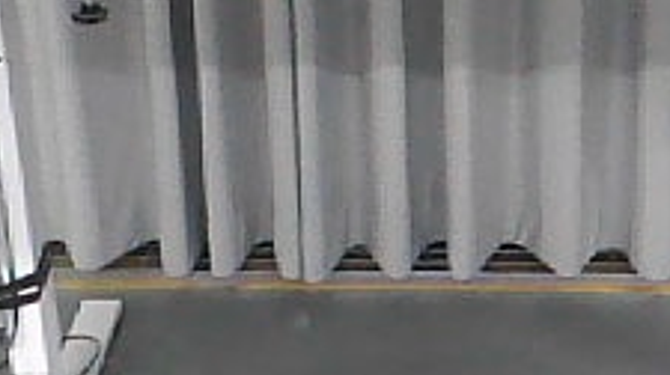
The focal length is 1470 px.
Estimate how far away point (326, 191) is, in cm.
231.7
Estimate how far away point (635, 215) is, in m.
2.35
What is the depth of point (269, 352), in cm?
222.4
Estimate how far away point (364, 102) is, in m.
2.31
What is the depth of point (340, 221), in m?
2.35
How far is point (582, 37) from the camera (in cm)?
220.4
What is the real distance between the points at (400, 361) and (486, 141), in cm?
36.8
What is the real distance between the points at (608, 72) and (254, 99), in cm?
55.9
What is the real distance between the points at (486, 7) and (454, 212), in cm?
34.2
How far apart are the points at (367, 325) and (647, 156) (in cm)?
51.2
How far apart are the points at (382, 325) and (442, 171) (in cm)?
26.3
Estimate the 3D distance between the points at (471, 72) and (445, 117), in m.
0.12
